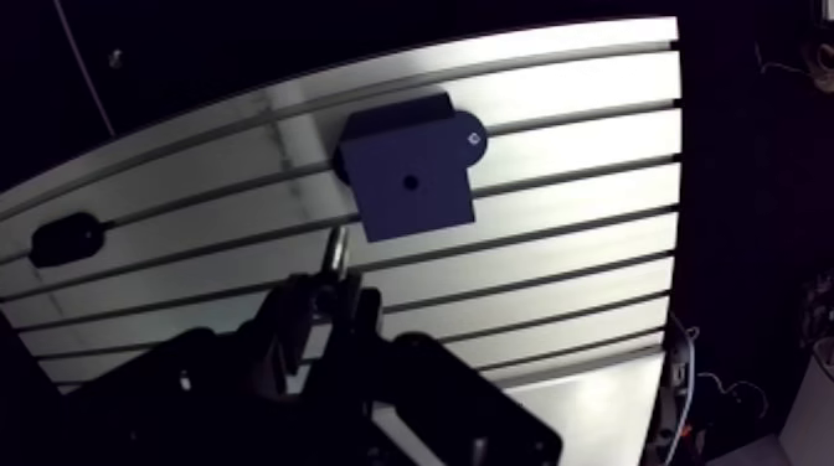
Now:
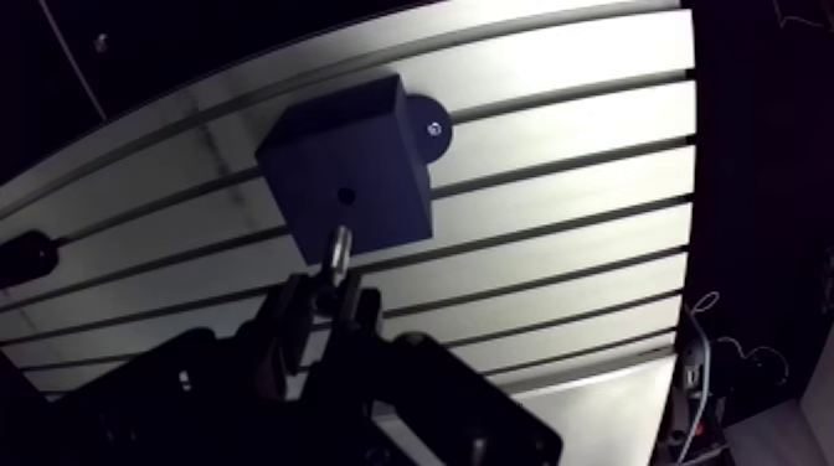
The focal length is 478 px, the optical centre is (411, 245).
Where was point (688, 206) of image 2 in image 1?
[674, 215]
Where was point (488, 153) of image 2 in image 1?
[514, 162]
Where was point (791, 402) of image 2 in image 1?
[769, 437]
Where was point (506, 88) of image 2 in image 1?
[531, 109]
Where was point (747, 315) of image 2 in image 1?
[727, 350]
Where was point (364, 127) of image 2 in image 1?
[431, 127]
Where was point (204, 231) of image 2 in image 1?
[258, 219]
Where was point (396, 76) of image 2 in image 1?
[445, 94]
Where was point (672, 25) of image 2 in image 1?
[662, 63]
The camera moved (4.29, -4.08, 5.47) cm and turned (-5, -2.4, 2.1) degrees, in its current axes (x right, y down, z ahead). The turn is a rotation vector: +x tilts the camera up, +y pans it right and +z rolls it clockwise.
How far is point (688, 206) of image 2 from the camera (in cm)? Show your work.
Same point in image 1: (674, 215)
Lens distortion: too large to triangulate
Estimated depth ≈ 32.5 cm
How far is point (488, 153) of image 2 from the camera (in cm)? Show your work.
Same point in image 1: (514, 162)
Lens distortion: small
Corrected for the turn = (514, 162) rotated by (5, 2.4, -2.1) degrees = (533, 113)
Parallax in x = 533 - 488 = 45 px
Pixels from centre = 533 - 411 = 122 px
Depth = (focal length · move right - pixels from centre · move ahead) / parallax = (478 · 4.29 - 122 · 5.47) / 45 = (2050.62 - 667.34) / 45 = 1383.28 / 45 = 30.7 cm
